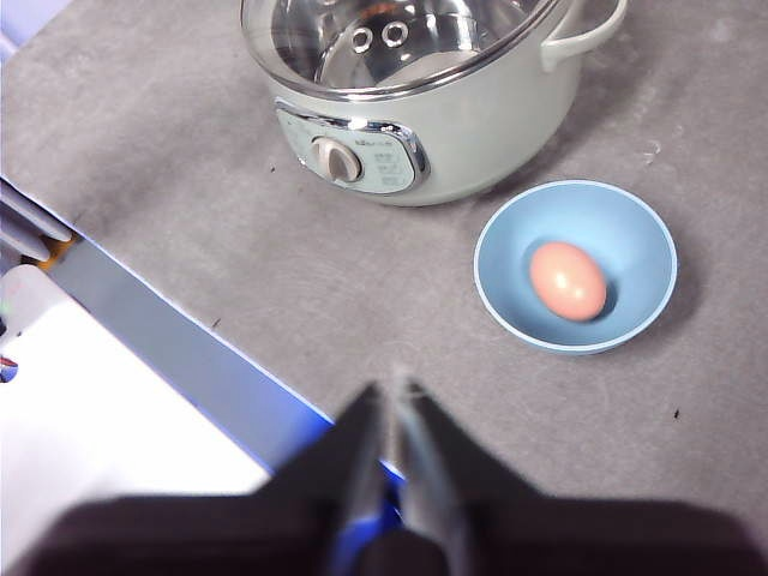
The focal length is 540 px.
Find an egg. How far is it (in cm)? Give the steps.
Position in the image: (569, 279)
Endpoints: (537, 250), (599, 312)
Span in the image = sqrt((599 - 537)**2 + (312 - 250)**2) = 88 px
Real span ~ 5.9 cm
Distance from the camera = focal length * real span / span in the image = 540 * 5.9 / 88 = 36.2 cm
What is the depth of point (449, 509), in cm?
7.6
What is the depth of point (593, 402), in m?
0.351
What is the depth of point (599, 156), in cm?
43.2
